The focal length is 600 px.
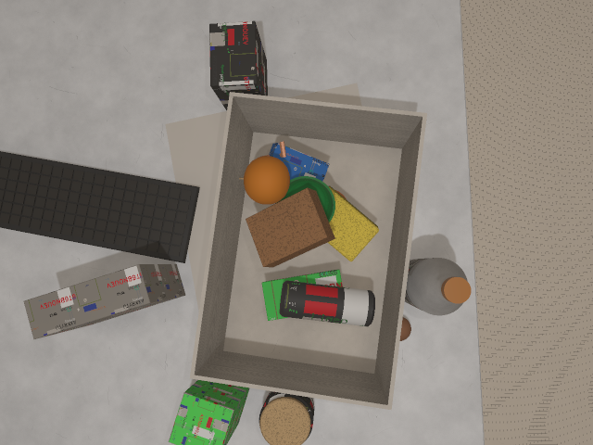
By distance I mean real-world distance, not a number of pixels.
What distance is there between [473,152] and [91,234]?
45.05 inches

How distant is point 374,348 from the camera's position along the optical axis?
97.4 cm

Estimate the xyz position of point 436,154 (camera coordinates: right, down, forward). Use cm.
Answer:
(23.1, -11.2, 99.4)

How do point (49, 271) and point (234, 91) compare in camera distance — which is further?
point (49, 271)

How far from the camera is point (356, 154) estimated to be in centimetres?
99.8

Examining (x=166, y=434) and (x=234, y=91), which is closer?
(x=234, y=91)

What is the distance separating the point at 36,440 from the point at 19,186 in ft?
1.42

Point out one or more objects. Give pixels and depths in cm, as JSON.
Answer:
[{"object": "keyboard", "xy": [72, 202], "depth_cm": 100.6}, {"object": "bottle", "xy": [436, 286], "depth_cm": 72.6}, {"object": "box", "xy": [236, 60], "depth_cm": 85.2}]

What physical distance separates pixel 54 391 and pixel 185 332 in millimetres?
248

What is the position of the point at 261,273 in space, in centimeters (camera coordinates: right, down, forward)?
(-5.8, 8.4, 99.2)

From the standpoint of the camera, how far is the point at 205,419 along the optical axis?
0.80m

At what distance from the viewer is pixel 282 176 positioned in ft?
2.60

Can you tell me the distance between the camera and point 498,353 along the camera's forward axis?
66.39 inches

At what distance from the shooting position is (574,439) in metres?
1.66

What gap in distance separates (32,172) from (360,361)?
0.64 metres

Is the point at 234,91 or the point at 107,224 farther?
the point at 107,224

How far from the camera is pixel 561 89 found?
172.8 cm

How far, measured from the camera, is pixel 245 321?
0.99 meters
